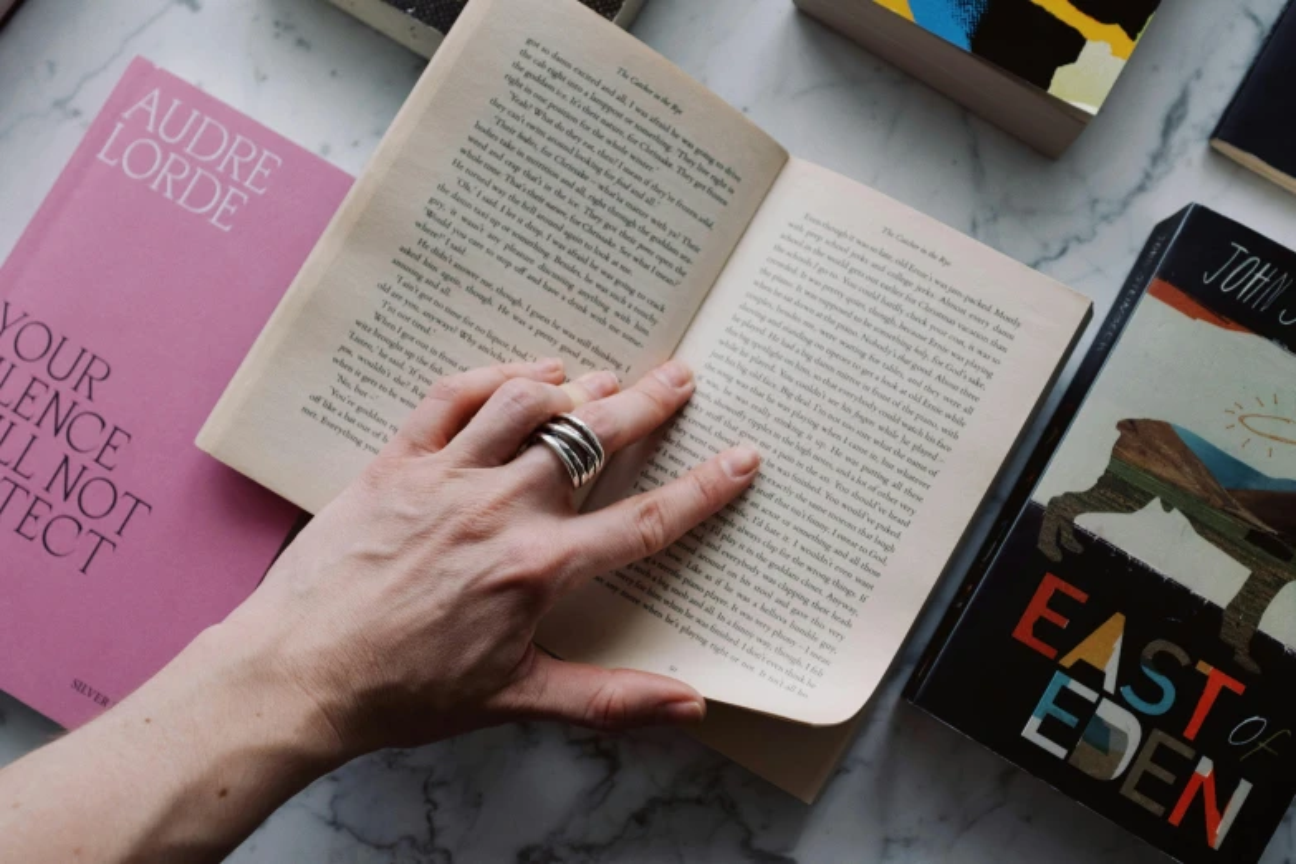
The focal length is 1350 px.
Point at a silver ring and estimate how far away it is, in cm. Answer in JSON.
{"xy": [573, 447], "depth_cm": 42.8}
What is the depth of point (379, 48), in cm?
50.3
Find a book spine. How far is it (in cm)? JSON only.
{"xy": [1048, 439], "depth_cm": 46.9}
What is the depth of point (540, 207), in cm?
45.6
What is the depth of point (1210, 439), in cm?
44.9
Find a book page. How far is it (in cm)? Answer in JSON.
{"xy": [836, 439], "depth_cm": 45.3}
